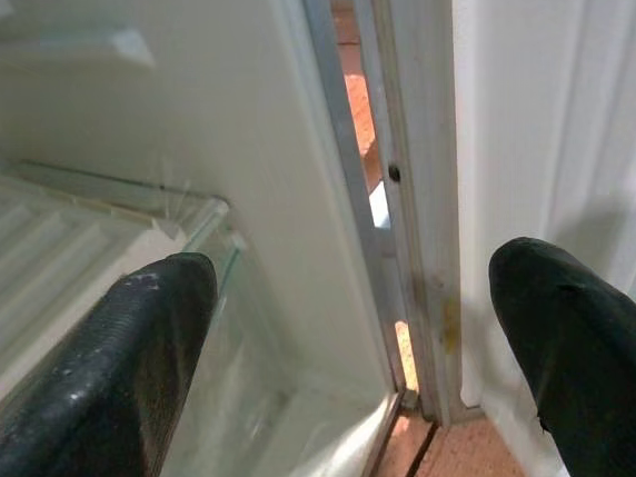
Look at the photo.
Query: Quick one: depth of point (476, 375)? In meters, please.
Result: 0.317 m
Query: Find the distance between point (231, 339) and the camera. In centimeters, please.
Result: 33.9 cm
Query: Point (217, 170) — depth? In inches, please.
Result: 10.5 in
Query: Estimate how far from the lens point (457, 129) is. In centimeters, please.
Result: 19.0 cm
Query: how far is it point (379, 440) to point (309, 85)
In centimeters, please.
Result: 31.5 cm
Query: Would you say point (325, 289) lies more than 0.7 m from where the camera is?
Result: no
